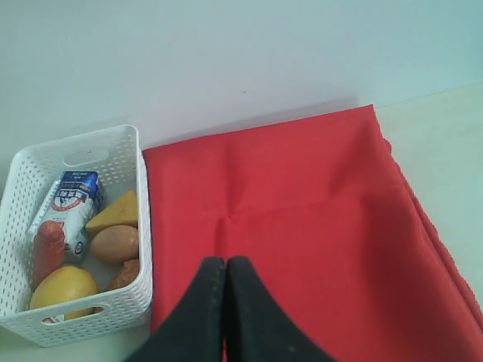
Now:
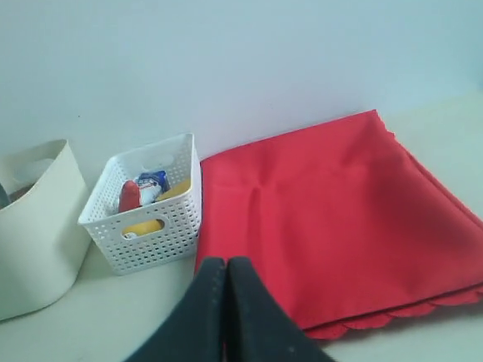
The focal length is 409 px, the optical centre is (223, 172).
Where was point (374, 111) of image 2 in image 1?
[370, 107]
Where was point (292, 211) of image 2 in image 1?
[270, 274]
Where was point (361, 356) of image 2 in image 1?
out of view
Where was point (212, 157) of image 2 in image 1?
[162, 149]
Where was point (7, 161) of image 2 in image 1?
out of view
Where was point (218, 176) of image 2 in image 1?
[171, 192]
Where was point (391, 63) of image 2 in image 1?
[405, 45]
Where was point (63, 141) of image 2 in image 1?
out of view
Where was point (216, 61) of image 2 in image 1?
[174, 29]
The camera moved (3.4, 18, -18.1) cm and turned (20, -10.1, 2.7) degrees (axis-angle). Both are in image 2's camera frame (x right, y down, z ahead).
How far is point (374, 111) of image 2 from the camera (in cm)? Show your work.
Same point in image 1: (370, 107)
Lens distortion: small
With the camera's turn undone = (370, 107) rotated by (-20, 10.1, -2.7) degrees = (459, 243)
Parallax in y = 243 - 111 = 132 px
Pixels from centre = 243 - 172 = 71 px
Depth = (focal length · move down - pixels from centre · move ahead) / parallax = (409 · 18 - 71 · (-18.1)) / 132 = (7362 - (-1285.1)) / 132 = 8647.1 / 132 = 65.5 cm
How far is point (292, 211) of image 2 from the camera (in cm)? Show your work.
Same point in image 1: (270, 274)
Lens distortion: small
With the camera's turn undone = (270, 274) rotated by (-20, 10.1, -2.7) degrees = (371, 452)
Parallax in y = 452 - 211 = 241 px
Pixels from centre = 452 - 172 = 280 px
Depth = (focal length · move down - pixels from centre · move ahead) / parallax = (409 · 18 - 280 · (-18.1)) / 241 = (7362 - (-5068)) / 241 = 12430 / 241 = 51.6 cm
